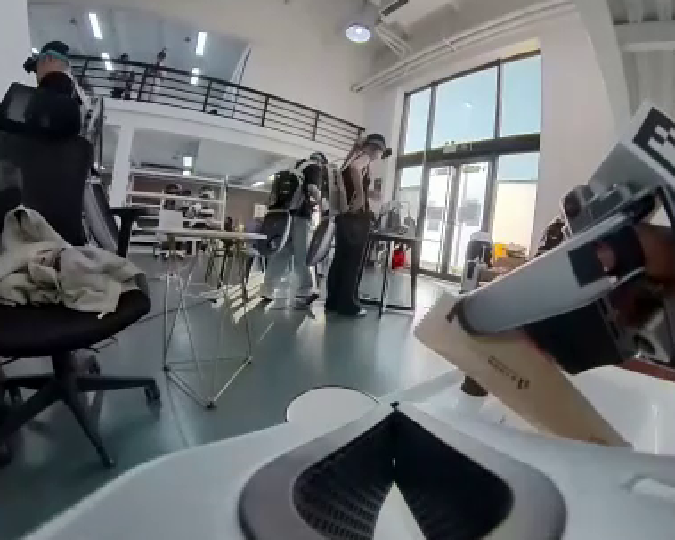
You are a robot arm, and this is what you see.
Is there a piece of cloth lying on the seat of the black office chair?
Yes, there is

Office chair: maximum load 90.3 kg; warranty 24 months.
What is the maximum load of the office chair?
90.3 kg

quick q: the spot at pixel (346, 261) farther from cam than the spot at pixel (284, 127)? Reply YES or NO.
NO

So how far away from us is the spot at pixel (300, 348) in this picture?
Approximately 1.66 meters.

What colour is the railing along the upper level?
Black

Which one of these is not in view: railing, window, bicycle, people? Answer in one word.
Bicycle

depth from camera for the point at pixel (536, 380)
Its depth is about 0.11 meters.

